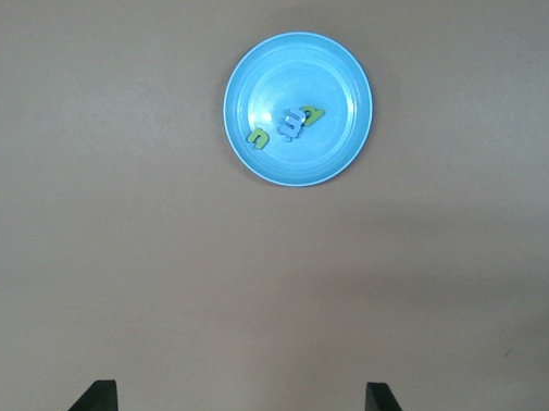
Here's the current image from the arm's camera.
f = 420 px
- Find the true width of the blue plate located at (299,73).
- 7.8 inches
- Give me the depth of the blue plate located at (299,73).
- 22.5 inches
